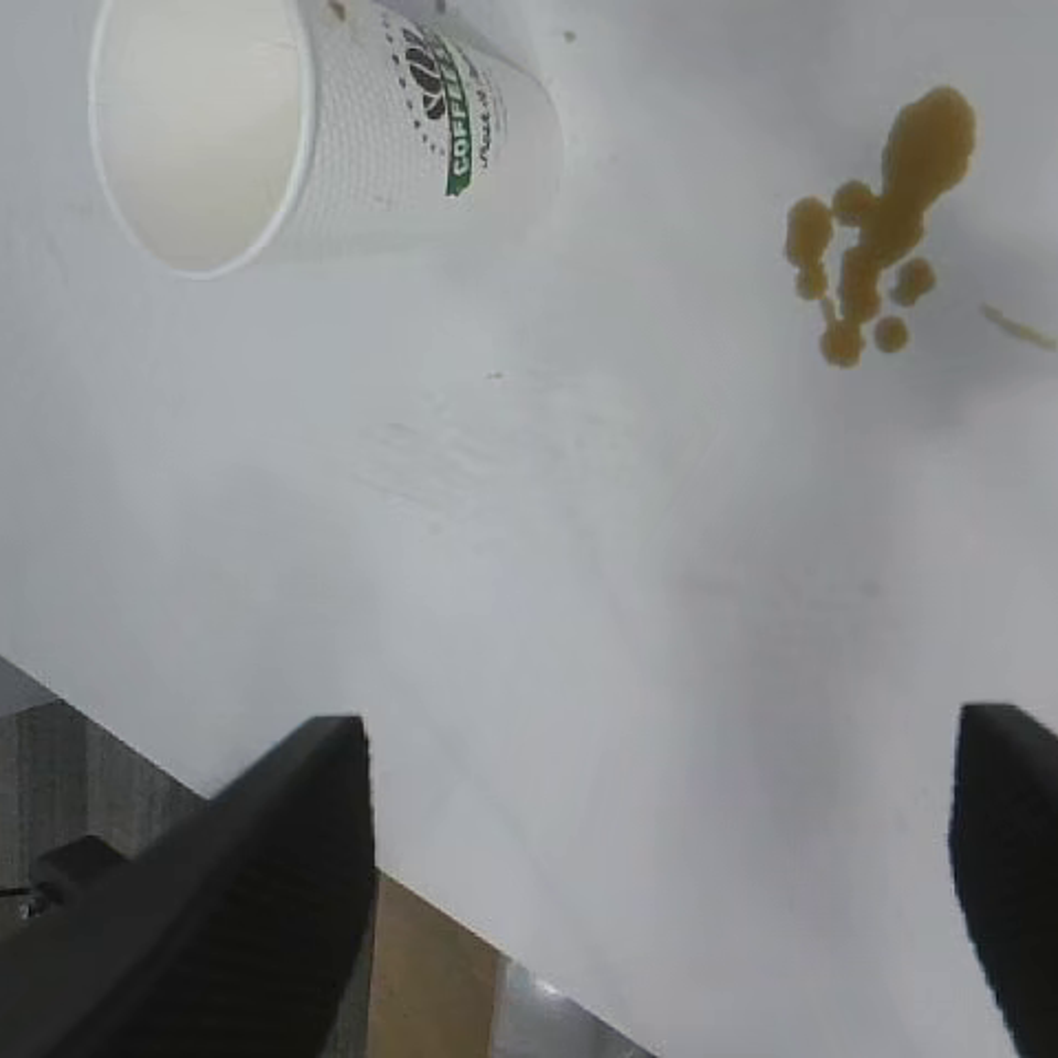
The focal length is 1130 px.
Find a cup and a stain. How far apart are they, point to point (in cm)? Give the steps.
Cup: pixel (267, 131), depth: about 29.5 cm
Stain: pixel (929, 148), depth: about 28.9 cm
Offset in the image plane: about 17.0 cm
Depth offset = 29.5 - 28.9 = 0.6 cm
Distance = sqrt(offset in the image plane^2 + depth offset^2) = sqrt(17.0^2 + 0.6^2) = 17.0 cm
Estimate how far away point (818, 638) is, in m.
0.325
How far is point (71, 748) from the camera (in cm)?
181.6
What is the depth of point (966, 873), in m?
0.117
